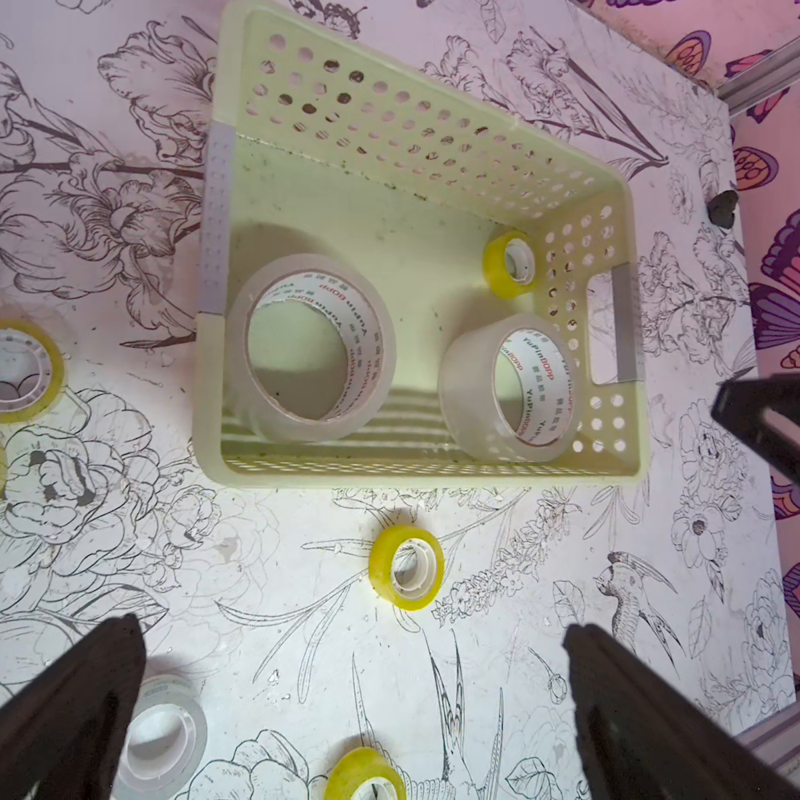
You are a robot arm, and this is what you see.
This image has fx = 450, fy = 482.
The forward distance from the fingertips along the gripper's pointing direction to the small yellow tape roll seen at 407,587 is 14.7 centimetres.
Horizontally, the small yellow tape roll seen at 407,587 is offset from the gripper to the right.
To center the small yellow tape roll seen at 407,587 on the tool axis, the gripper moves 3.6 centimetres right and 15.3 centimetres down.
